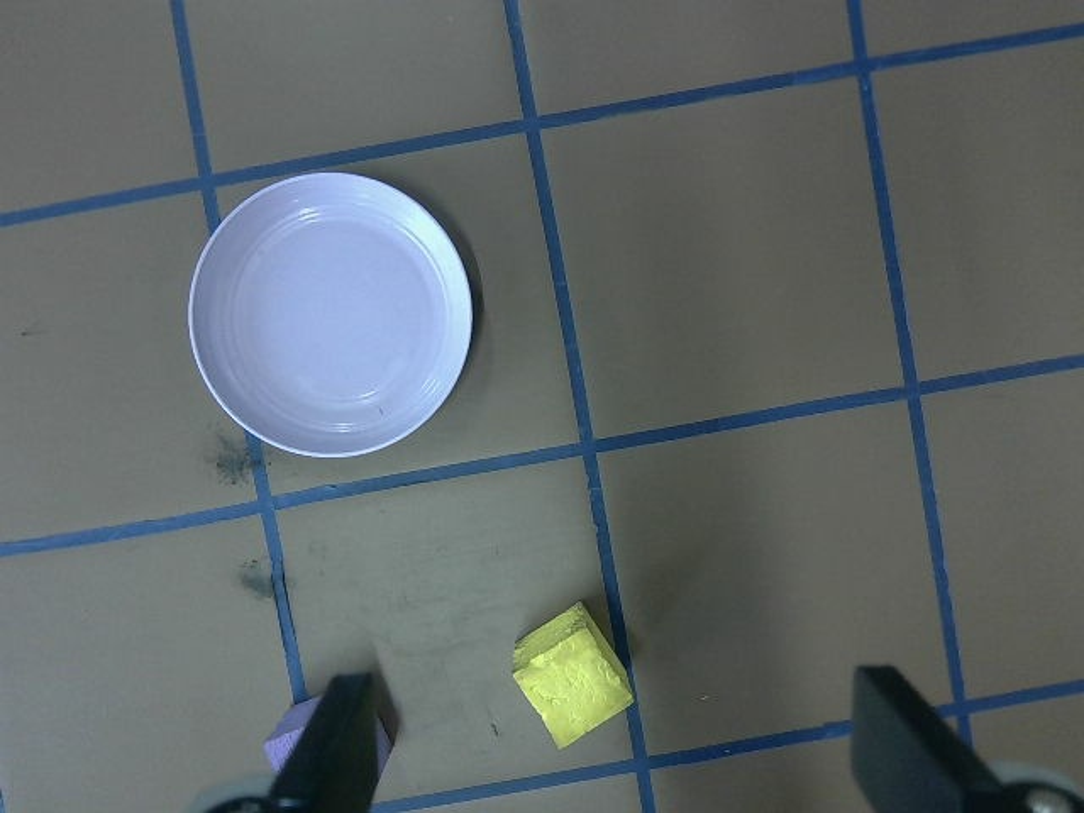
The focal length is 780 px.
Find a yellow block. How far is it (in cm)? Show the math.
Pixel: (569, 673)
Opposite edges: (541, 628), (600, 722)
Size in pixels = sqrt((600 - 541)^2 + (722 - 628)^2) = 111 px
Actual size: about 7.5 cm
Depth = focal length * actual size / size in pixels = 780 * 7.5 / 111 = 52.7 cm
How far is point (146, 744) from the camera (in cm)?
57.9
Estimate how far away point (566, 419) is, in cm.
57.3
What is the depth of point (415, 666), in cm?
57.7
